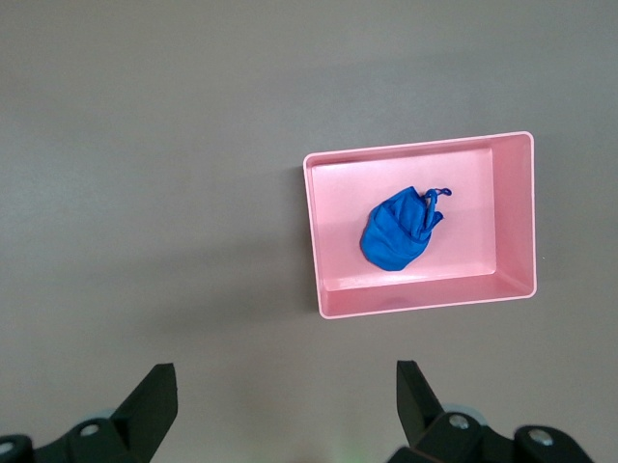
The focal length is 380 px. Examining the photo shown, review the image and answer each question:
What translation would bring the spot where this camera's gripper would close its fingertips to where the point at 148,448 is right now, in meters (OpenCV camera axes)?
(-0.043, 0.012, -0.041)

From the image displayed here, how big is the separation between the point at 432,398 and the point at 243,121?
1.840 feet

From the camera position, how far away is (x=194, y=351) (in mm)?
666

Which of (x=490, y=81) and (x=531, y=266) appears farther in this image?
(x=490, y=81)

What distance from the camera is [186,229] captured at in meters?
0.633

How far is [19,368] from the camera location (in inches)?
26.42

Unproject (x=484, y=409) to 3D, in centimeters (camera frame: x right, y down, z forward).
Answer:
(31.8, 32.5, 68.2)

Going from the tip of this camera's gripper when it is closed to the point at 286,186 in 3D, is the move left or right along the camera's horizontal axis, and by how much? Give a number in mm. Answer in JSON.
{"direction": "left", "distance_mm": 31}

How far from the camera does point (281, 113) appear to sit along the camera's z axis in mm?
604

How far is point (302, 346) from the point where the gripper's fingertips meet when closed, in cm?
52.0

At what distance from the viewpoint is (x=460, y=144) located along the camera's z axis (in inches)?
22.73

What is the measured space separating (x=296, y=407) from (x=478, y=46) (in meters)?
0.689

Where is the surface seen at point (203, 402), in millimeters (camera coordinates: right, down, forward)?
(-198, 311, 681)

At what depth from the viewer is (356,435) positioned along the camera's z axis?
690 millimetres

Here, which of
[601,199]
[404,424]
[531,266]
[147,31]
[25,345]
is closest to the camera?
[404,424]

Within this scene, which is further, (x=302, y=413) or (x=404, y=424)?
(x=302, y=413)

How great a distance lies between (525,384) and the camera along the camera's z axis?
26.56 inches

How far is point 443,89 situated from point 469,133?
0.274 ft

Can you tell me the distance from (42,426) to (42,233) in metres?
0.365

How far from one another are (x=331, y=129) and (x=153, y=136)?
0.293m

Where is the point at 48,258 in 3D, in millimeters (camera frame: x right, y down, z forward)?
(-454, 43, 640)

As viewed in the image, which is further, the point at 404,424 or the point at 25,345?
the point at 25,345

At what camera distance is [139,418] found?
118 millimetres

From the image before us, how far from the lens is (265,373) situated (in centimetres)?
67.2

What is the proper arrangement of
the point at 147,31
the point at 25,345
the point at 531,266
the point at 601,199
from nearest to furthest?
1. the point at 531,266
2. the point at 147,31
3. the point at 601,199
4. the point at 25,345

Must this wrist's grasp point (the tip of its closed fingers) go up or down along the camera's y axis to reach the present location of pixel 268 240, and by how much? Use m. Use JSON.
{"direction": "up", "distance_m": 0.047}

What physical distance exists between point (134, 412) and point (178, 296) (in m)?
0.566
